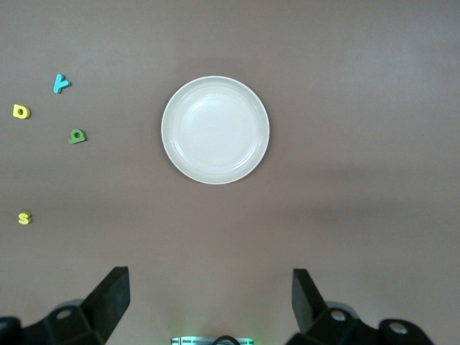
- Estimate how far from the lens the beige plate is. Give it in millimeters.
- around 529 millimetres
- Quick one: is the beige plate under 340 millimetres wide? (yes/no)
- yes
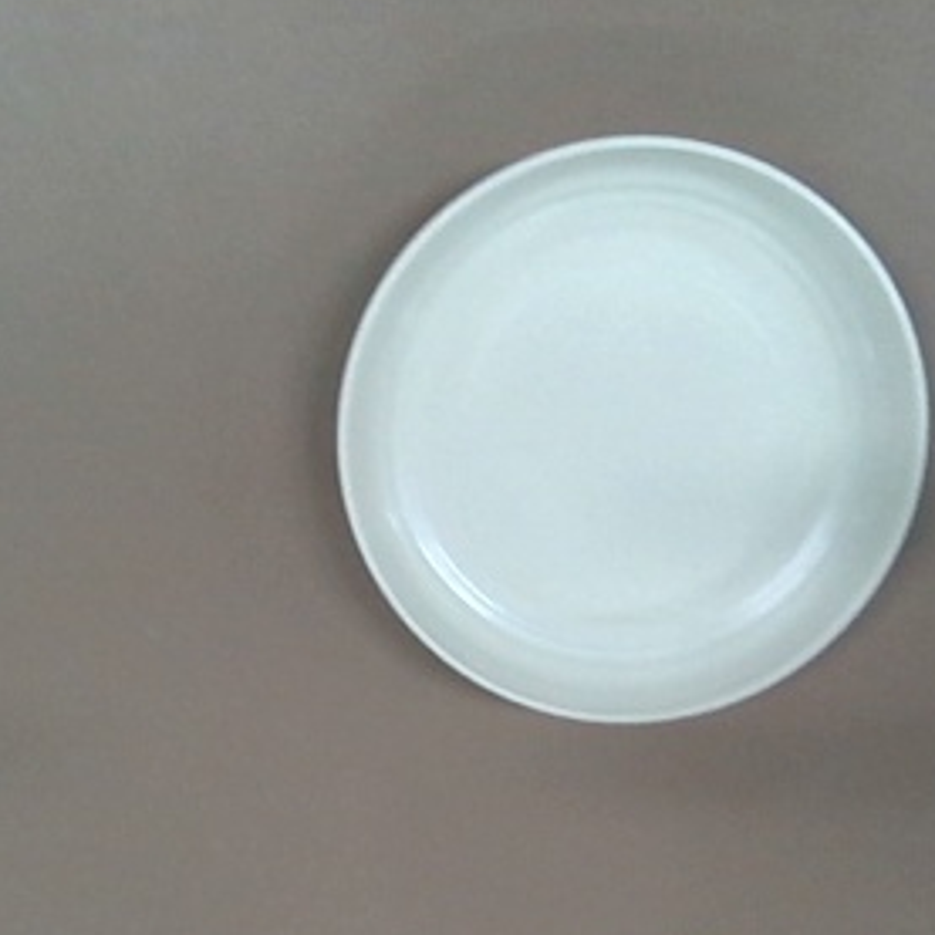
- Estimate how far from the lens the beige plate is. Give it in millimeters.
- around 459 millimetres
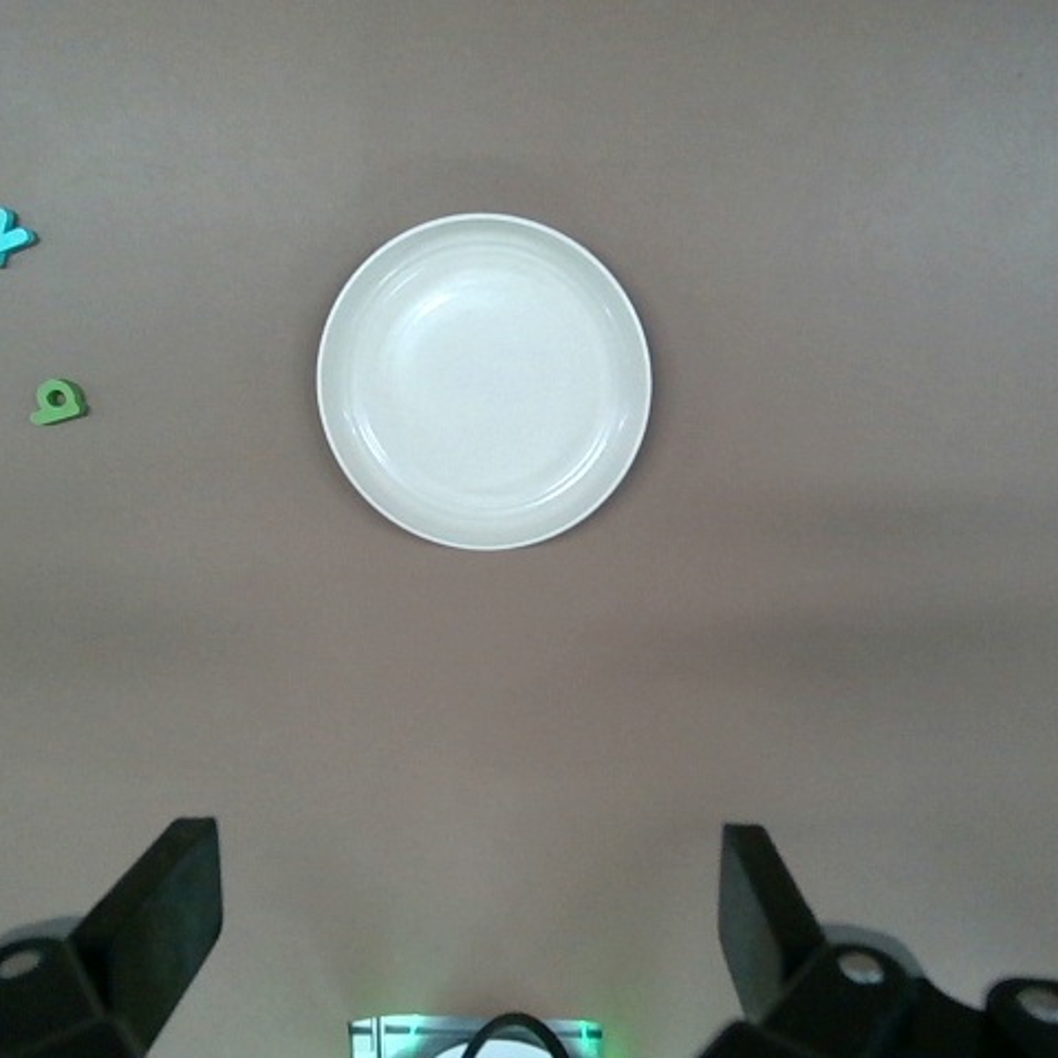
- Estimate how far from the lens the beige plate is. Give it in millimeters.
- around 525 millimetres
